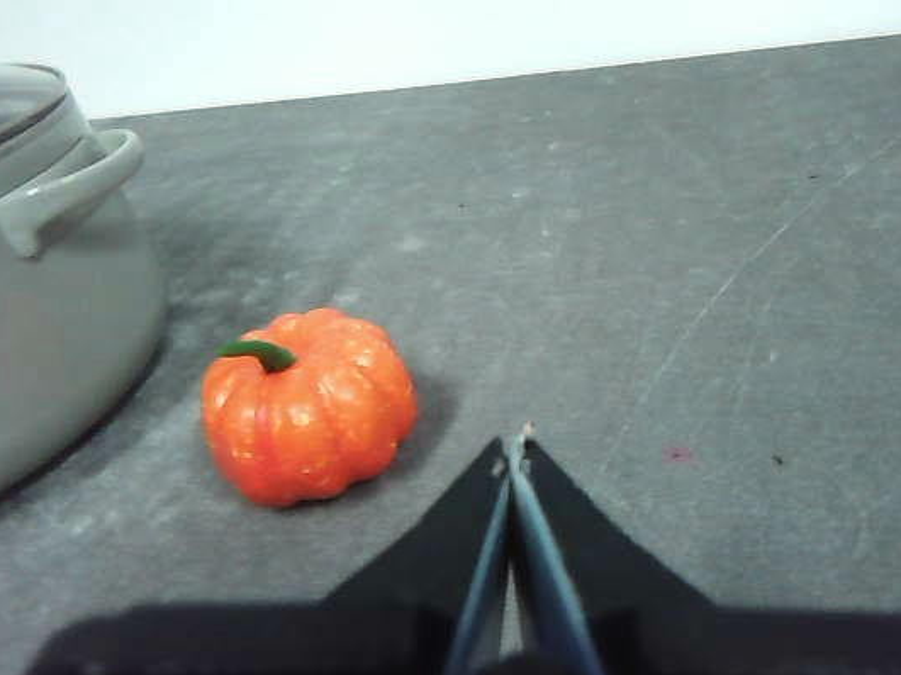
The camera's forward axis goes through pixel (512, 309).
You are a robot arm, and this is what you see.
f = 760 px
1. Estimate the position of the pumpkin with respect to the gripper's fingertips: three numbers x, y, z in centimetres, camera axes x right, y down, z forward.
(-7.4, 0.7, 14.2)
